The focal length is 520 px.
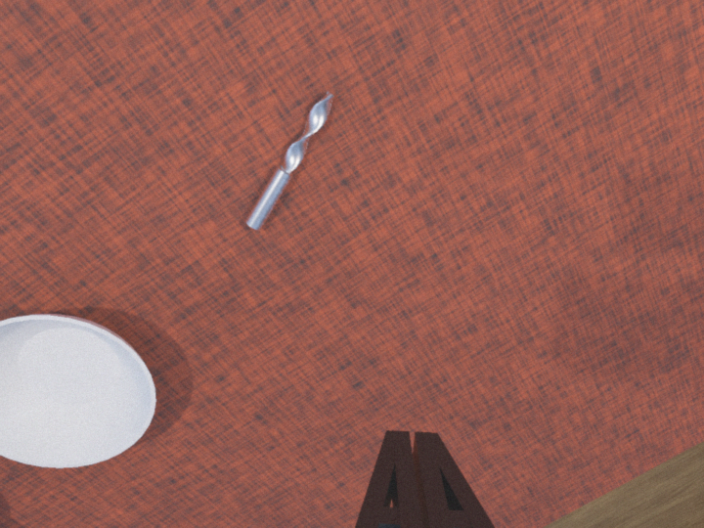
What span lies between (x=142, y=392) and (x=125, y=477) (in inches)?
4.43

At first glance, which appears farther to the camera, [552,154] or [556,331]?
[556,331]

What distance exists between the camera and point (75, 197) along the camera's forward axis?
333 mm

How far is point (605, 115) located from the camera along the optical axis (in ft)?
1.207

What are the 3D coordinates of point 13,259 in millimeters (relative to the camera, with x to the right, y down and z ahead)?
(-224, -3, 344)

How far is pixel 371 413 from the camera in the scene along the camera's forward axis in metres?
0.453

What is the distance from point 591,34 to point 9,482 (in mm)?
552

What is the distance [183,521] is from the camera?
1.552 feet

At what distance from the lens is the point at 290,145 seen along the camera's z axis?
34.1 cm

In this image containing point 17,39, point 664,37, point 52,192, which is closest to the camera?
point 17,39

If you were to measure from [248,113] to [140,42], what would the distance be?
72mm

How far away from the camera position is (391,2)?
12.33 inches

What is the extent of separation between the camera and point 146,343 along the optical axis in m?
0.387

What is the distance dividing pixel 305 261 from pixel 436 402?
184 millimetres

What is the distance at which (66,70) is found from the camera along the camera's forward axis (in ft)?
0.987

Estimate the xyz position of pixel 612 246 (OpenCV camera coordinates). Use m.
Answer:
(0.210, -0.014, 0.418)

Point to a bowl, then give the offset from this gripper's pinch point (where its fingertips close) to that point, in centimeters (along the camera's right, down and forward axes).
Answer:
(69, 391), offset (-22.2, 6.5, 30.3)

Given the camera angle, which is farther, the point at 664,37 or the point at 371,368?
the point at 371,368
